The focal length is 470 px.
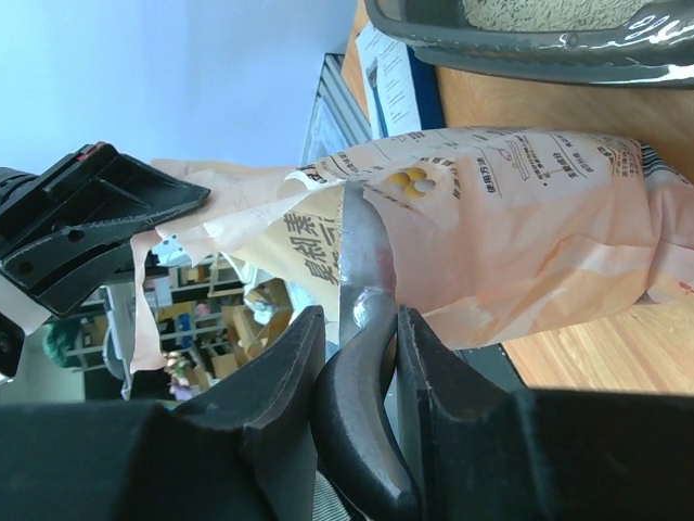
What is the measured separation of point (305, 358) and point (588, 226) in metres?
0.170

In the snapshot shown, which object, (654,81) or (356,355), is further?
(654,81)

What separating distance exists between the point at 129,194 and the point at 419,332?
24.8 centimetres

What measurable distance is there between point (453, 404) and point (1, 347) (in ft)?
1.002

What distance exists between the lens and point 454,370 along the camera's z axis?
0.089 metres

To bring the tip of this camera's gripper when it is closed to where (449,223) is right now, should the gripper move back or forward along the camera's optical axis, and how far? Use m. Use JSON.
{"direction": "forward", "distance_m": 0.034}

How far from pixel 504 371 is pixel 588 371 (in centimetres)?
10.5

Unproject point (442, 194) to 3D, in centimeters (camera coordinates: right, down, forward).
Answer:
(3.9, -2.7, 18.8)

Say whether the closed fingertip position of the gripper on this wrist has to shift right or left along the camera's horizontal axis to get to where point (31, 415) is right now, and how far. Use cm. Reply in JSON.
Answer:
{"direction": "left", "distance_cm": 2.1}

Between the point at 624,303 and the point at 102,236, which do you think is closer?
the point at 624,303

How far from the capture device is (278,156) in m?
0.927

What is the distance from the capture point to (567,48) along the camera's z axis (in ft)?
0.861

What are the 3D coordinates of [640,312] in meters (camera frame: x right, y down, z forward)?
(0.215, 0.038, 0.334)

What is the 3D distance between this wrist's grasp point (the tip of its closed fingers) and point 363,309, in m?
0.008

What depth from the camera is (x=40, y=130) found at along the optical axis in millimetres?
718

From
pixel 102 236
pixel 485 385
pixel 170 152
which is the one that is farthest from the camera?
pixel 170 152

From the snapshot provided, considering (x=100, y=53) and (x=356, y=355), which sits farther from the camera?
(x=100, y=53)

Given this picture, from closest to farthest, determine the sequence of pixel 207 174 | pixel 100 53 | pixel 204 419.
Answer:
pixel 204 419, pixel 207 174, pixel 100 53

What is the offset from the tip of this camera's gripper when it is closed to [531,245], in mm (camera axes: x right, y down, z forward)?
(82, -24, 50)

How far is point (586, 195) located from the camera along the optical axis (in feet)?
0.690

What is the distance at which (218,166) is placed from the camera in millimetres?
310

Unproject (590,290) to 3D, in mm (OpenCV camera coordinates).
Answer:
(119, 15, 223)

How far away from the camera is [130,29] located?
648mm

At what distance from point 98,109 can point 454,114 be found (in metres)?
0.554

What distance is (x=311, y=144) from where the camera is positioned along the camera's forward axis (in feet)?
2.928

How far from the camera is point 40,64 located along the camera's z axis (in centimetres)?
64.4

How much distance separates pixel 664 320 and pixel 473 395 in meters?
0.317
